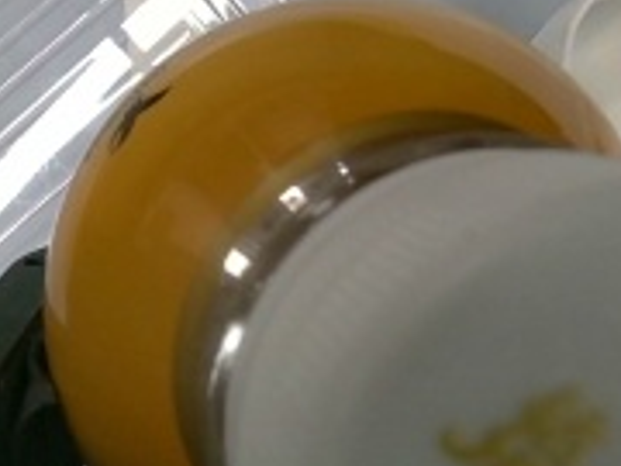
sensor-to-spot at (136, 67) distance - 22.0 centimetres.
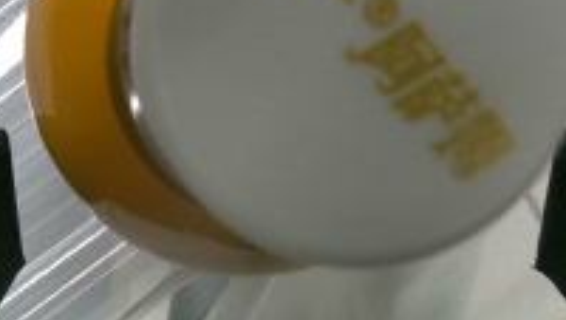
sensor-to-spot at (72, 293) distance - 20.6 centimetres.
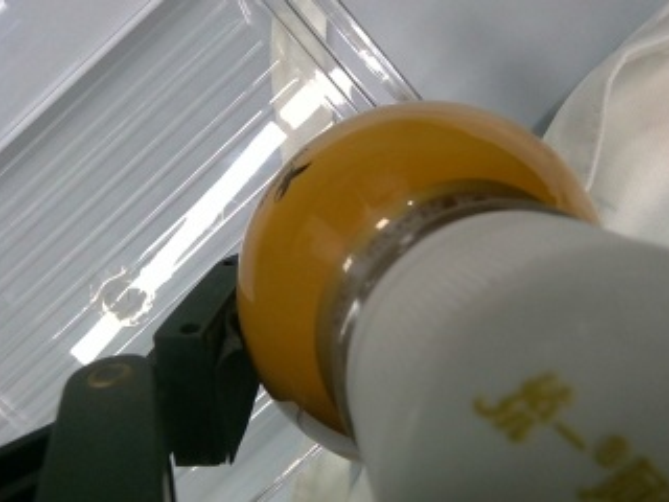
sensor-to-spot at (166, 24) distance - 18.6 centimetres.
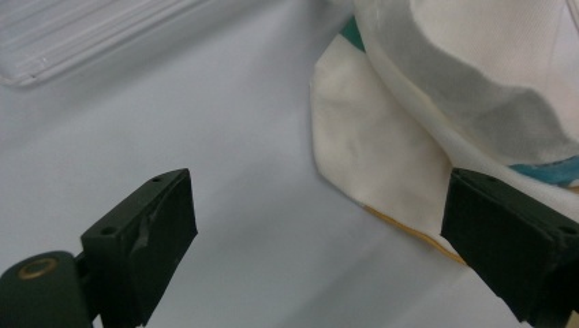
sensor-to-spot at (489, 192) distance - 7.7 centimetres.
